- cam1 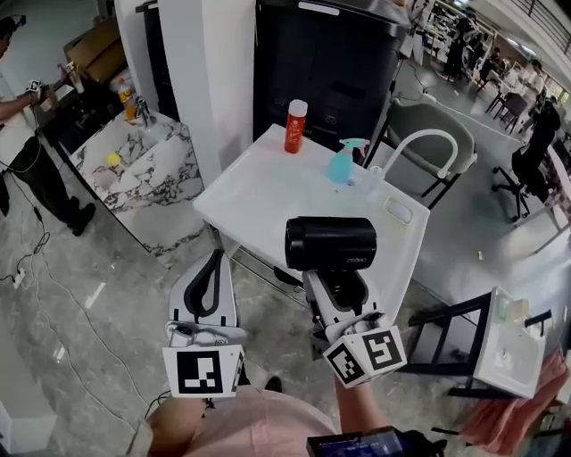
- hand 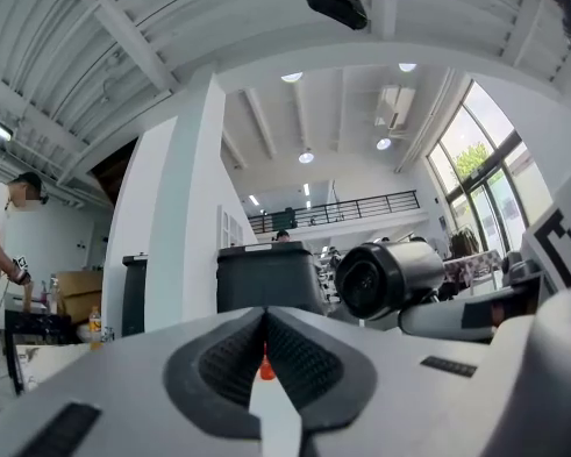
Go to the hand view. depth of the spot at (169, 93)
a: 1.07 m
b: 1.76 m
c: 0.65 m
a
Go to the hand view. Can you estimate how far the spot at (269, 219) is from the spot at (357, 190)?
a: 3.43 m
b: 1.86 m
a
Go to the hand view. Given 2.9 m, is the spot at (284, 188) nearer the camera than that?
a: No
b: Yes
a
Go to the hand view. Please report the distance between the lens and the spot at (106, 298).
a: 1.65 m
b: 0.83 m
b
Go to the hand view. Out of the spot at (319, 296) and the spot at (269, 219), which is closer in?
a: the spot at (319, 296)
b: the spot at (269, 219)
a
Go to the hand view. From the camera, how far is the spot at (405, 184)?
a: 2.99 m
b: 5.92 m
b
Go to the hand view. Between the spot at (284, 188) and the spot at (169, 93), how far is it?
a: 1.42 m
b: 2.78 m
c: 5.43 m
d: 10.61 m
c
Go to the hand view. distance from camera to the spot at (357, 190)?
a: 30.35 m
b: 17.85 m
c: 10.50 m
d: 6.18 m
d
